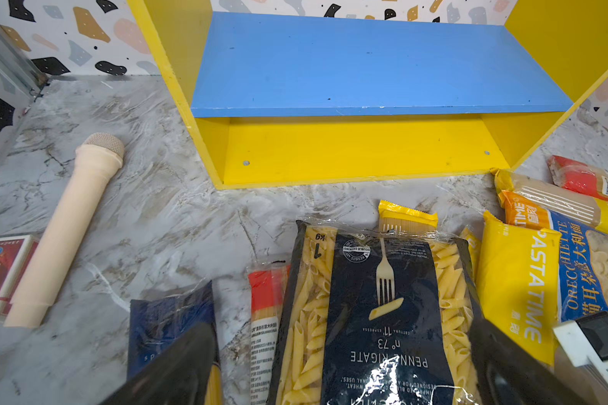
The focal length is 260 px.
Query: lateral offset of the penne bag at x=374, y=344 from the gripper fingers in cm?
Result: The horizontal offset in the image from the tool tip to the penne bag at x=374, y=344 is 3.0 centimetres right.
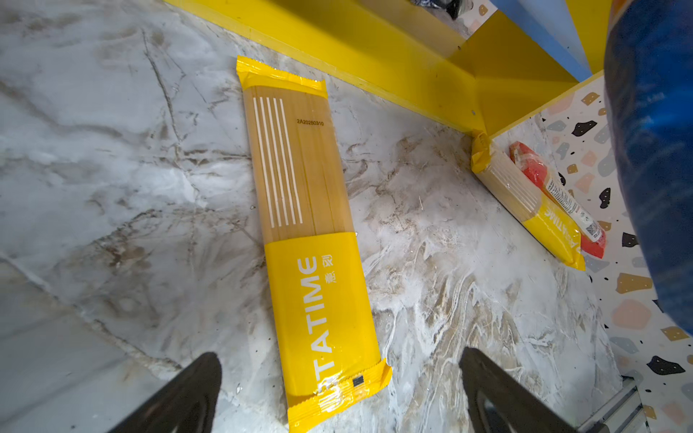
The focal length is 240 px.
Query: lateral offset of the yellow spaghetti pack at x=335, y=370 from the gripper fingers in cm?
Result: The horizontal offset in the image from the tool tip to the yellow spaghetti pack at x=335, y=370 is 0.3 centimetres left.
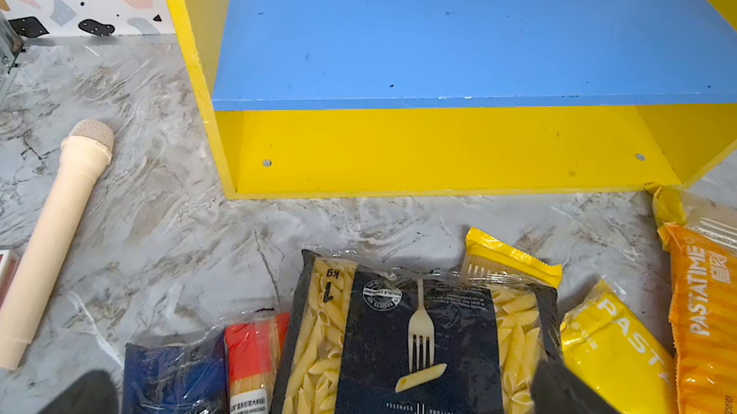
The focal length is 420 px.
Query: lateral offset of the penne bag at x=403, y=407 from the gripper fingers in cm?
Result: The horizontal offset in the image from the tool tip to the penne bag at x=403, y=407 is 5.2 centimetres right.
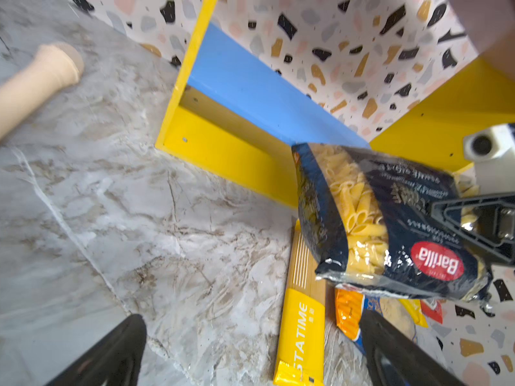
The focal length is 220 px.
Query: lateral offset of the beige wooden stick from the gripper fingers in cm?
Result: The horizontal offset in the image from the tool tip to the beige wooden stick is 26.7 centimetres left.
